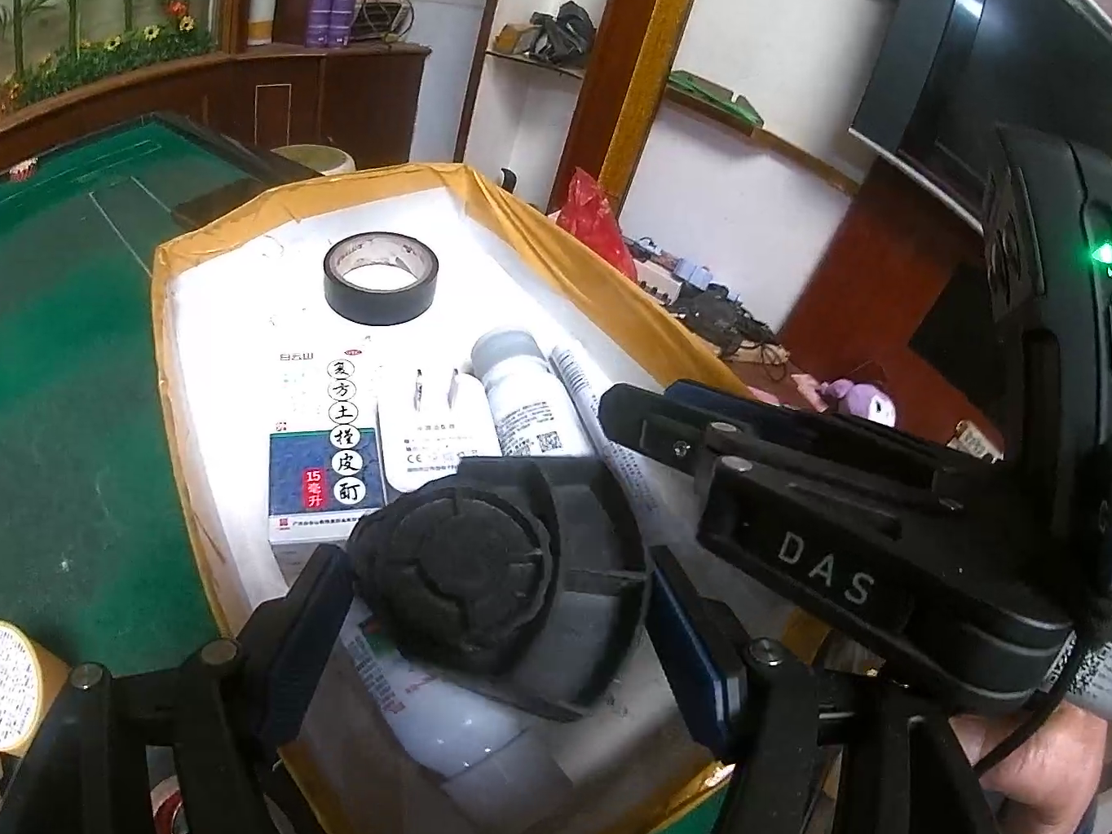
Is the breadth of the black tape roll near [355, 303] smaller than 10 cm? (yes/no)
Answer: yes
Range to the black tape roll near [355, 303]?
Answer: 22.2 cm
